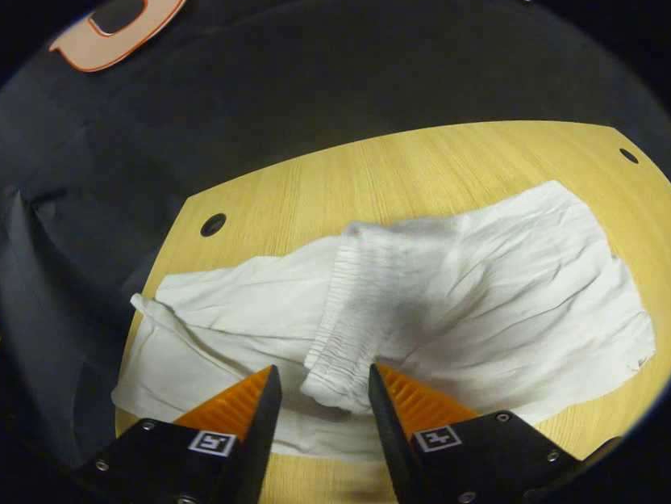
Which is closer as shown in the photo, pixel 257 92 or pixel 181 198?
pixel 257 92

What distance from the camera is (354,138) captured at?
406 millimetres

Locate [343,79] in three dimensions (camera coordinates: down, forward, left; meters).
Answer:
(-0.291, 0.306, -0.017)

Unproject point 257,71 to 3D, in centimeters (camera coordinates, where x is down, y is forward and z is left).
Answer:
(-30.6, 28.3, 10.8)

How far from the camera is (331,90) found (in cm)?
32.5

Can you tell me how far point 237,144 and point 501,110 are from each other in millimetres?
492

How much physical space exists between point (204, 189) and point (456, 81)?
1.720ft

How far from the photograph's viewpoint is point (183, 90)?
11.36 inches

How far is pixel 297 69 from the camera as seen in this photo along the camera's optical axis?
0.287 meters

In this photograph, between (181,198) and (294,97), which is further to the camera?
(181,198)

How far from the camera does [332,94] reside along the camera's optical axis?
0.332 m

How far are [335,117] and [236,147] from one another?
0.186 m

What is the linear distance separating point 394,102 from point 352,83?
7.8 centimetres

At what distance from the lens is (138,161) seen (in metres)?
0.374

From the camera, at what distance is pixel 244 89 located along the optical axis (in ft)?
1.016

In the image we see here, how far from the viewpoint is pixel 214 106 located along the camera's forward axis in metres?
0.329
